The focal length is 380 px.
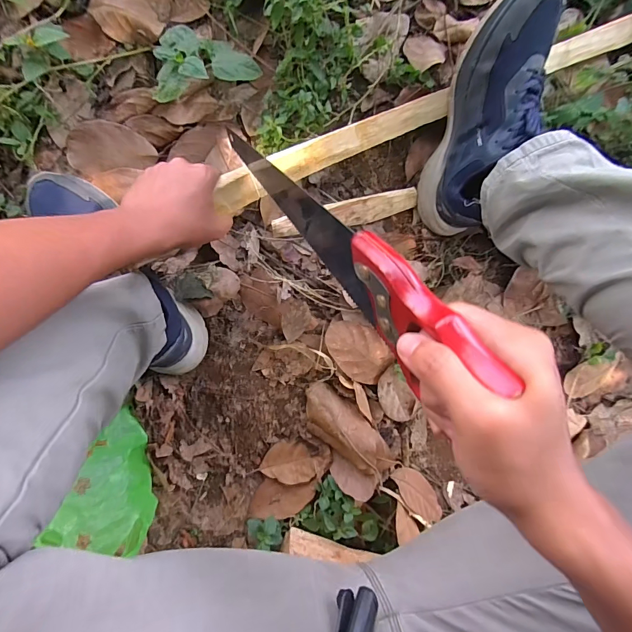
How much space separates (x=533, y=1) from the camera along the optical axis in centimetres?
40.3

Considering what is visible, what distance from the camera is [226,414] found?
571mm

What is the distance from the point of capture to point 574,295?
1.288 ft

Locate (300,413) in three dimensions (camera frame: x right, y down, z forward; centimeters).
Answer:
(-2.4, 14.7, 58.3)

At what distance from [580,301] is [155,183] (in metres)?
0.44

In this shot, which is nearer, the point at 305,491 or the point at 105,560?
the point at 105,560

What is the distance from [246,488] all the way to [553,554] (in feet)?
1.55

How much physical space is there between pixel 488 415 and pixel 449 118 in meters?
0.46

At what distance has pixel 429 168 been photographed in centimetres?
54.1

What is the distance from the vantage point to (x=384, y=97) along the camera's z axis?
0.55 meters

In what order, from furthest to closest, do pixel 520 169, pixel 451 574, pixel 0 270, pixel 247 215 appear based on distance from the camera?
pixel 247 215 → pixel 520 169 → pixel 451 574 → pixel 0 270

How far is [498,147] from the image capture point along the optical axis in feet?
1.48

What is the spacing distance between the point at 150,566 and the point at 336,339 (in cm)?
35.9

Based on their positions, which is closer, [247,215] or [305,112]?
[305,112]

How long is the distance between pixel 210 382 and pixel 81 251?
33.3 centimetres

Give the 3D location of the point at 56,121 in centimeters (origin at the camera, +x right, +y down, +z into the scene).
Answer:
(-33.8, -25.4, 50.2)

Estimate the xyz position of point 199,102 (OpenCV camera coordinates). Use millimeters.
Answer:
(-160, -293, 528)

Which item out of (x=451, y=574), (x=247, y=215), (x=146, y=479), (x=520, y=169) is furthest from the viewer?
(x=247, y=215)

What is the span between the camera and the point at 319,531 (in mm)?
537

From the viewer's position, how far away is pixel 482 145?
0.46 meters

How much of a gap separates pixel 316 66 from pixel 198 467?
0.57 meters

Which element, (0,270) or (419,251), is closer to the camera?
(0,270)

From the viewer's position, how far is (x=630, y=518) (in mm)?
280
